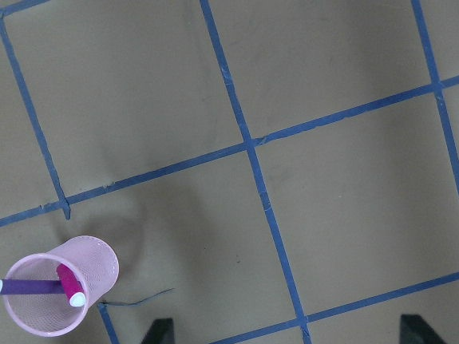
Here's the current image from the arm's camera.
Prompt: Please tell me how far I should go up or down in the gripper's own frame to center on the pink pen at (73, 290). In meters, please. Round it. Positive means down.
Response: 0.07

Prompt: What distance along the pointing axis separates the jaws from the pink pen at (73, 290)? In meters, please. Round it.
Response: 0.23

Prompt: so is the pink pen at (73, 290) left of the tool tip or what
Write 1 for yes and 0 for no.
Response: 1

